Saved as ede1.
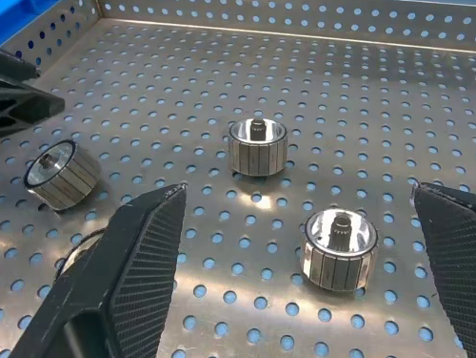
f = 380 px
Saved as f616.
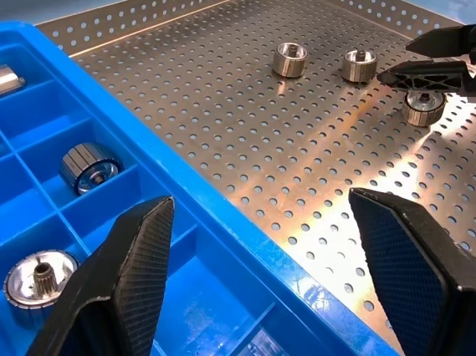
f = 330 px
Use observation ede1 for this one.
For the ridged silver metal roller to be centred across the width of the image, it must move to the right.
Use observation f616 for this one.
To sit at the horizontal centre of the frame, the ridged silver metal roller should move left.
